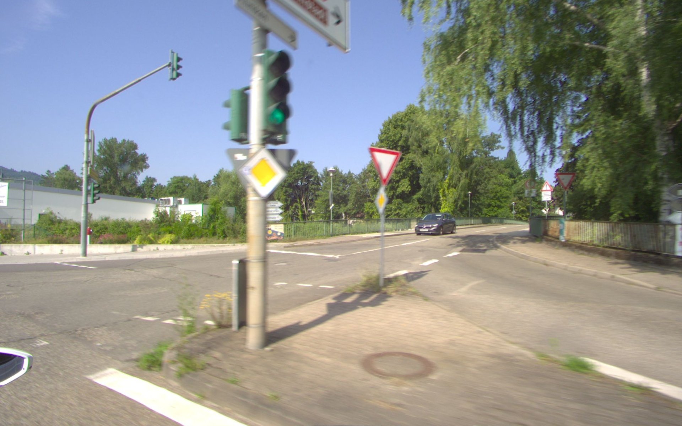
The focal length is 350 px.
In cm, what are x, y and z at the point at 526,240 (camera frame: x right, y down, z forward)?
(936, 101, 1767)

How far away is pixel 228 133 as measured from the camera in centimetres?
383

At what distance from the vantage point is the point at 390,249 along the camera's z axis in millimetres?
15599

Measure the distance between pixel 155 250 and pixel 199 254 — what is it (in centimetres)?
321

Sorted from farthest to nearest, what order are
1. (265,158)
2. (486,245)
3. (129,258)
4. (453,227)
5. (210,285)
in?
(453,227) > (486,245) > (129,258) > (210,285) > (265,158)

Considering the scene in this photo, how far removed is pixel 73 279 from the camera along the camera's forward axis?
31.4 ft

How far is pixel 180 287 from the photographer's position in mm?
8130

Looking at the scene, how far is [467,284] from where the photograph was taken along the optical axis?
787 cm

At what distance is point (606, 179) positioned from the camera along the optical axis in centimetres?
1109

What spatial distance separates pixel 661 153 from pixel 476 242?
9.00 meters

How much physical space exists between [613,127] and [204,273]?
42.9 ft

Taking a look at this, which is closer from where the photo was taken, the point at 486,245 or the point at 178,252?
the point at 178,252

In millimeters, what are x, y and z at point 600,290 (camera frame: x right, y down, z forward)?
(5389, 1425, 7251)

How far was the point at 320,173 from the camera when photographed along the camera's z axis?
66.3 m

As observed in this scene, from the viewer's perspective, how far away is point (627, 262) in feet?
33.1

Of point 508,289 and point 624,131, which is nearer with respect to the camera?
point 508,289

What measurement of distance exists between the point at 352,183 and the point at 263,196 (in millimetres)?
58394

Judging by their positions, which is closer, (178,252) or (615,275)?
(615,275)

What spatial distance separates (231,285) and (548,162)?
1449 centimetres

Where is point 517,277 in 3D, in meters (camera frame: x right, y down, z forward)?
(4.38, 1.39, 8.69)

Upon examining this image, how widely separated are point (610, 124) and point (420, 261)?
7338mm

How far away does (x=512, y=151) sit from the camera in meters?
16.2

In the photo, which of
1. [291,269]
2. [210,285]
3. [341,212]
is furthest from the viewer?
[341,212]
